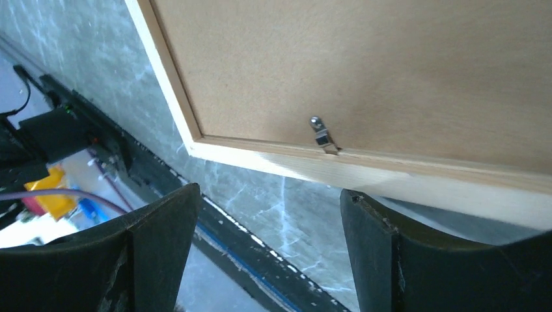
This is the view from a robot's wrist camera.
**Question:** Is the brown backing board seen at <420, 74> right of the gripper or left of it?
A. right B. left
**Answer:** A

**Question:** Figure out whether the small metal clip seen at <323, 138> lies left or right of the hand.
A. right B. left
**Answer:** A

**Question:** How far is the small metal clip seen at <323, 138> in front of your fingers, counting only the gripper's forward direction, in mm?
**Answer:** 16 millimetres

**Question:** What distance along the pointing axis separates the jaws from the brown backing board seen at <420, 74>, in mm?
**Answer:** 6 millimetres

